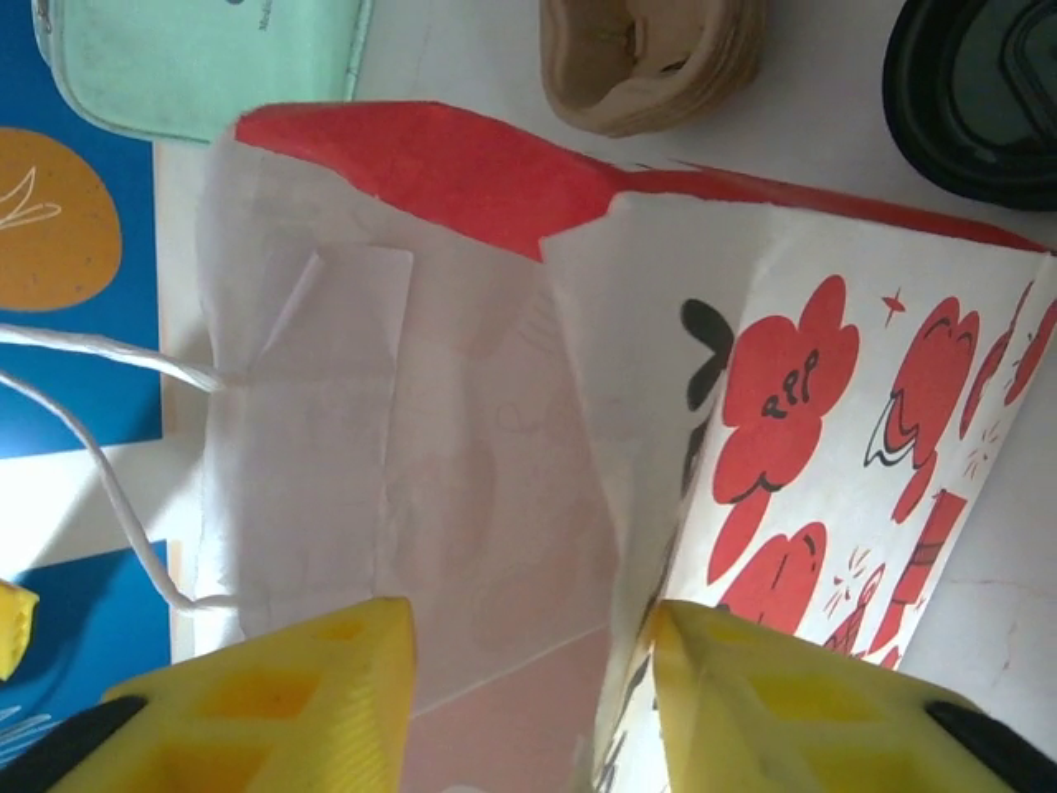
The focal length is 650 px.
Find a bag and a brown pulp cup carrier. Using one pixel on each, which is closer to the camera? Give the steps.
Bag: at (744, 400), depth: about 9.5 cm
Brown pulp cup carrier: at (633, 66), depth: about 33.3 cm
Compare the depths: 9.5 < 33.3
Answer: bag
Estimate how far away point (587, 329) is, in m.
0.09
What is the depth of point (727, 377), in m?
0.09
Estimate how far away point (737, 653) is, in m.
0.07
